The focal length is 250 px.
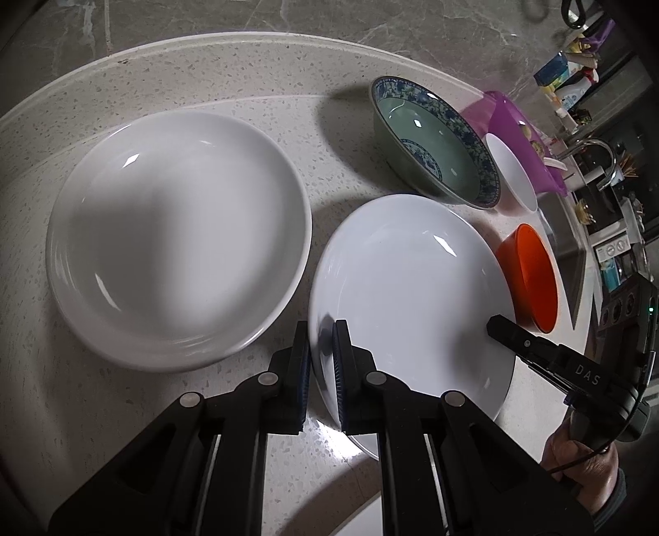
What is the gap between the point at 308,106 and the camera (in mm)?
205

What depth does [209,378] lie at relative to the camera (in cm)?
11.6

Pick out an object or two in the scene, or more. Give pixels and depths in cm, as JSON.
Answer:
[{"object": "pale speckled stone worktop", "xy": [214, 74], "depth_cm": 14.2}, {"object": "white plate", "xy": [407, 288], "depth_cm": 16.4}]

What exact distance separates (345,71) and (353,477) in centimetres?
33.6

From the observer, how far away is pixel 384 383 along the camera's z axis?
7.2 cm

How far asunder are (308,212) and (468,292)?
13.9cm

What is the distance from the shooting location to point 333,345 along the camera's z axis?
0.368 ft

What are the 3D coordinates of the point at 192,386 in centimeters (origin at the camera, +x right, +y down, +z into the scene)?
(-6.9, 6.4, 11.1)

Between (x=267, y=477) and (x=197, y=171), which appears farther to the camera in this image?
(x=197, y=171)

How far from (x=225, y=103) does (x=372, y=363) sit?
0.219m

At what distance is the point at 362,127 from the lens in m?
0.221

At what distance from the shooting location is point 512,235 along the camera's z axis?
0.642ft

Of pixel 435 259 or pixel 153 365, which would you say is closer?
pixel 153 365

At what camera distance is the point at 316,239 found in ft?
0.540

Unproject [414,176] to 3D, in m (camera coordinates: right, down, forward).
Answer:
(0.069, -0.067, 0.173)

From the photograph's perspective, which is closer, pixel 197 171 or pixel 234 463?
pixel 234 463

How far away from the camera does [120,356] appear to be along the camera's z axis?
0.083m

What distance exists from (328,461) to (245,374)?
0.249ft
